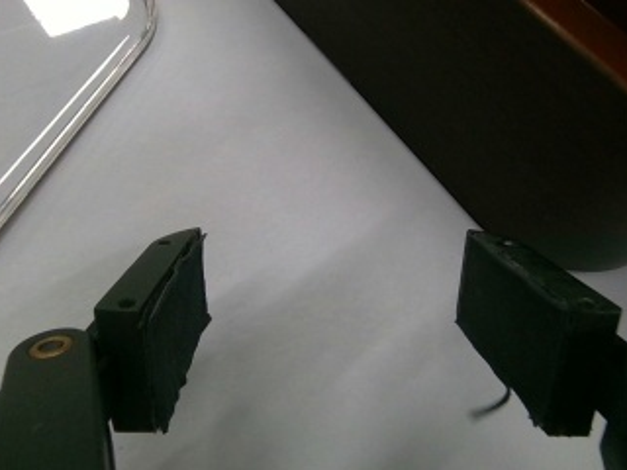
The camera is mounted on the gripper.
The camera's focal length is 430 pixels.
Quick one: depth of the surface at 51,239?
4.8 in.
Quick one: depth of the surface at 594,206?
4.4 in.
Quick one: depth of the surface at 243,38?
6.5 in.
